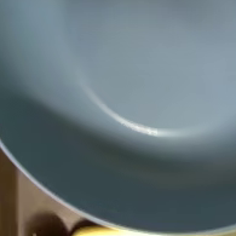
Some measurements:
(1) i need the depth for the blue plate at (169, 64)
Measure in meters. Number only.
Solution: 0.221
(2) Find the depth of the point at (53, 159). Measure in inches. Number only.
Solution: 7.5
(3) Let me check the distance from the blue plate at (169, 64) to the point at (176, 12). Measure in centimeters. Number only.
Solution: 2.8
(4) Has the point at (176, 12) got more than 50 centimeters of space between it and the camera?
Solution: no
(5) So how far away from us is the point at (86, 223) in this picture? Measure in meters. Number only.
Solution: 0.228
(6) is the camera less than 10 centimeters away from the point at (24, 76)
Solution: no
